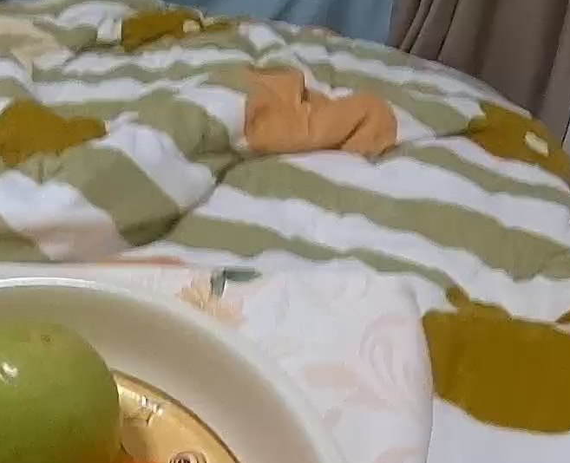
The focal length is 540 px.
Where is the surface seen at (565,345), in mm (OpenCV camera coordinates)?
(215, 70, 357)

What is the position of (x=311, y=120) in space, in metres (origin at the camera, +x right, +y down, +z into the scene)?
(0.038, -0.149, 0.704)

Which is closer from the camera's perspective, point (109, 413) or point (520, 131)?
point (109, 413)

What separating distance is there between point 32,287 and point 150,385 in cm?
5.3

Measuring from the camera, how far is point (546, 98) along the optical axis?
3.535 ft

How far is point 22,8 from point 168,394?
1.137 m

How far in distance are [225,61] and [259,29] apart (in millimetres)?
183

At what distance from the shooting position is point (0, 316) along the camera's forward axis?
16.4 cm

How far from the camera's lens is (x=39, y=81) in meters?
0.801

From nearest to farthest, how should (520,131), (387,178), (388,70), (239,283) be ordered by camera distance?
(239,283) → (387,178) → (520,131) → (388,70)

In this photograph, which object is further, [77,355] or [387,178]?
[387,178]

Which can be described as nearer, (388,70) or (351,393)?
(351,393)

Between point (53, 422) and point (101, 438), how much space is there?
0.014 metres

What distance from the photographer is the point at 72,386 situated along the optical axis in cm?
11.9

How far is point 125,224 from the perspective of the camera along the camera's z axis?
0.492 metres

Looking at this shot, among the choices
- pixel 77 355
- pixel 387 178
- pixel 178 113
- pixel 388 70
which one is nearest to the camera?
pixel 77 355

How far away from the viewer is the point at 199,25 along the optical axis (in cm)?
99.9

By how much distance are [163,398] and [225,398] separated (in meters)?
0.025

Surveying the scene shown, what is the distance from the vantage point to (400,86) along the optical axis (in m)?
0.872

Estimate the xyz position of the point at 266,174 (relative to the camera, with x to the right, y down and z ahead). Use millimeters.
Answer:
(-20, -69, 646)

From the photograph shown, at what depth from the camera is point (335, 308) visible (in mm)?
213

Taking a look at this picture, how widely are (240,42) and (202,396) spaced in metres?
0.846

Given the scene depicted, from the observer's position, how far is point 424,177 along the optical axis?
66.7 cm
